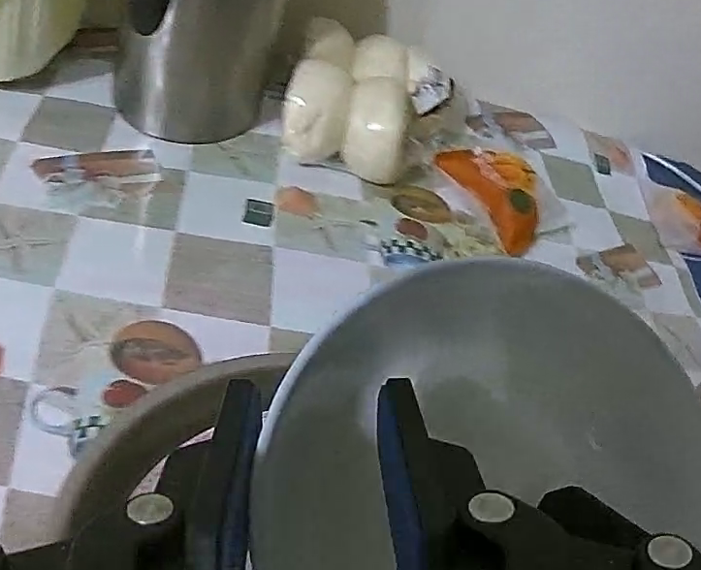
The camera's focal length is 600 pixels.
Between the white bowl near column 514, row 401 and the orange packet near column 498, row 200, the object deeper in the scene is the orange packet.
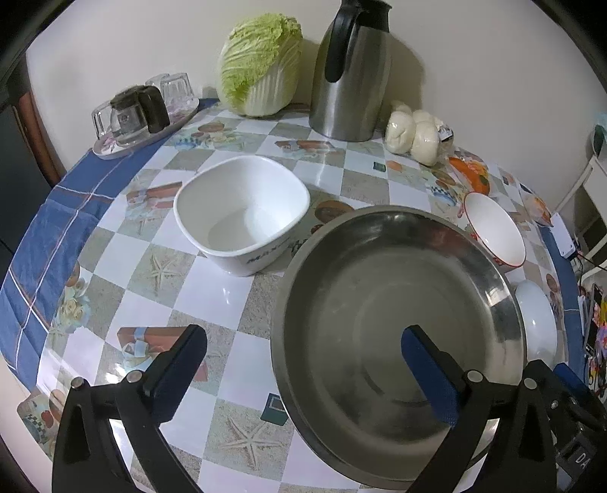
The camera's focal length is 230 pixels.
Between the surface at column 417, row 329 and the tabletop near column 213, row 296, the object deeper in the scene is the tabletop near column 213, row 296.
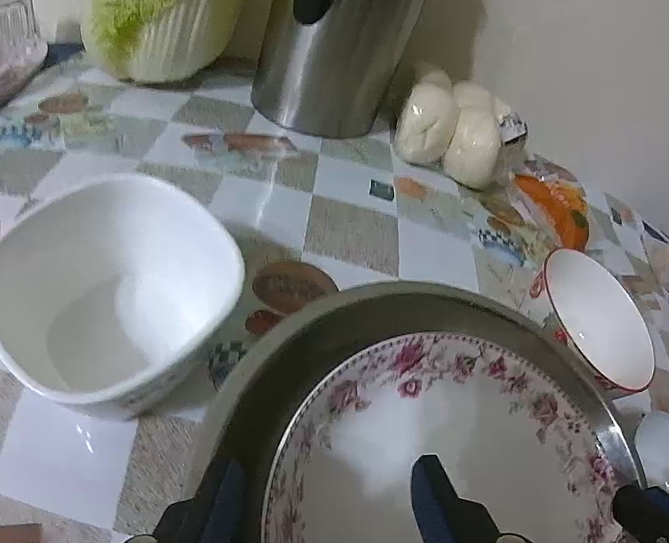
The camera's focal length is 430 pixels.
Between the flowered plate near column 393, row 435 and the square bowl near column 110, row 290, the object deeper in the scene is the square bowl.
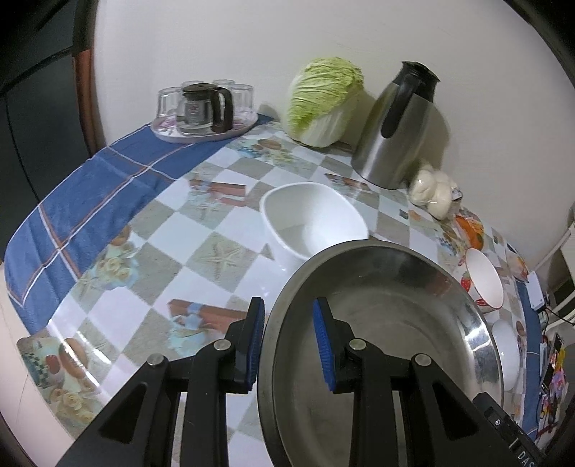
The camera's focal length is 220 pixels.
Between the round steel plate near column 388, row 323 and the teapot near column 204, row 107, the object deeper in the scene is the teapot.
